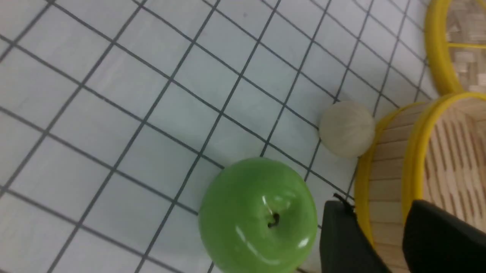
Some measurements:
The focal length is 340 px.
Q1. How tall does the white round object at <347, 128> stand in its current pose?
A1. I'd say 3 centimeters.

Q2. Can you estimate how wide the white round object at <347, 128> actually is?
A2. Best guess: 5 centimeters.

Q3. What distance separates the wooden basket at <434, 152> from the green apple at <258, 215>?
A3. My estimate is 23 centimeters.

